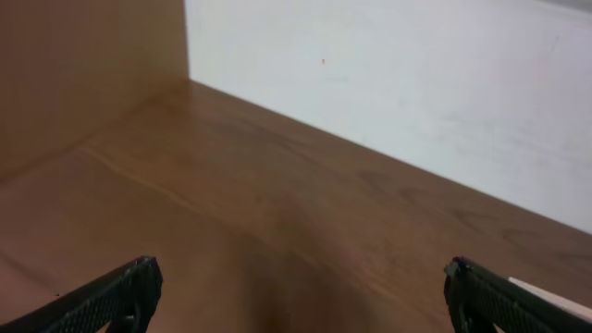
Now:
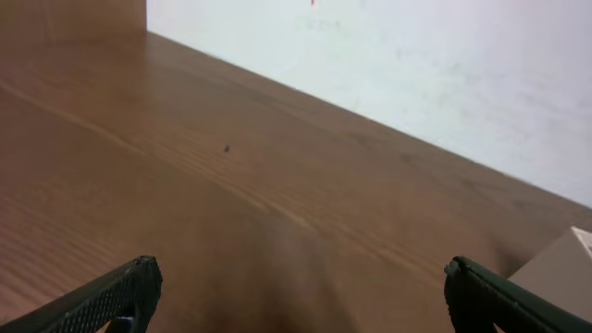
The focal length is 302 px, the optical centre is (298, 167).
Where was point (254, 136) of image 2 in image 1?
[279, 184]
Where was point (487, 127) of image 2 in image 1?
[482, 162]
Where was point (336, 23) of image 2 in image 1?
[345, 77]
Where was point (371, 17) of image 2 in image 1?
[375, 73]
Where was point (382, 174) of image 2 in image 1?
[382, 211]
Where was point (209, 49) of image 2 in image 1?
[241, 94]
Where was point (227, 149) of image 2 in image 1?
[257, 199]
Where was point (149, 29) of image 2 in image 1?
[191, 77]
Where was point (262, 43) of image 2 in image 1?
[284, 91]
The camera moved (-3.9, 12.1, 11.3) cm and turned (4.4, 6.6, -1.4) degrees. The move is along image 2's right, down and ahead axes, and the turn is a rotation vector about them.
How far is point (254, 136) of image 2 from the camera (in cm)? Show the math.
Match in image 1: (279, 184)
Lens distortion: small
Without the rotation = (279, 184) rotated by (-4.4, -6.6, 1.4) degrees = (243, 207)
Shift in y = 207 - 136 = 71 px
Pixels from centre = 207 - 167 = 40 px
Depth = (focal length · move down - pixels from centre · move ahead) / shift = (302 · 12.1 - 40 · 11.3) / 71 = (3654.2 - 452) / 71 = 3202.2 / 71 = 45.1 cm
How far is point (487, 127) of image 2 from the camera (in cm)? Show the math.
Match in image 1: (482, 162)
Lens distortion: small
Without the rotation = (482, 162) rotated by (-4.4, -6.6, 1.4) degrees = (437, 189)
Shift in y = 189 - 127 = 62 px
Pixels from centre = 189 - 167 = 22 px
Depth = (focal length · move down - pixels from centre · move ahead) / shift = (302 · 12.1 - 22 · 11.3) / 62 = (3654.2 - 248.6) / 62 = 3405.6 / 62 = 54.9 cm
